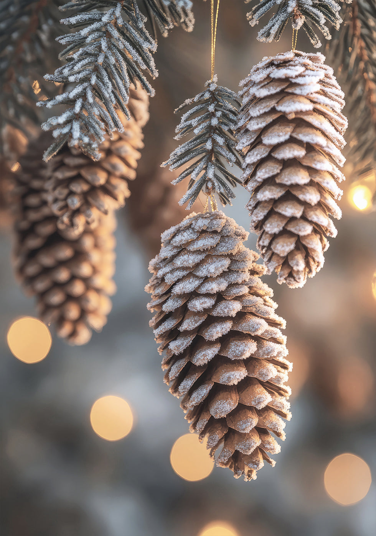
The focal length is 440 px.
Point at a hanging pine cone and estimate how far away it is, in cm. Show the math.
Position in the image: (221, 340)
Edge pixels: (190, 215), (255, 477)
Apparent size = sqrt((255 - 190)^2 + (477 - 215)^2) = 270 px
Real size ≈ 11.2 cm
Distance = focal length * real size / apparent size = 440 * 11.2 / 270 = 18.3 cm
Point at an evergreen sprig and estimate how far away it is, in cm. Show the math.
Position in the image: (208, 143)
Edge pixels: (188, 209), (215, 76)
Apparent size = sqrt((215 - 188)^2 + (209 - 76)^2) = 136 px
Real size ≈ 5.8 cm
Distance = focal length * real size / apparent size = 440 * 5.8 / 136 = 18.8 cm
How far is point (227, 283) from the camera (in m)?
0.182
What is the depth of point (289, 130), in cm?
16.1
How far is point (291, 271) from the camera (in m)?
0.160
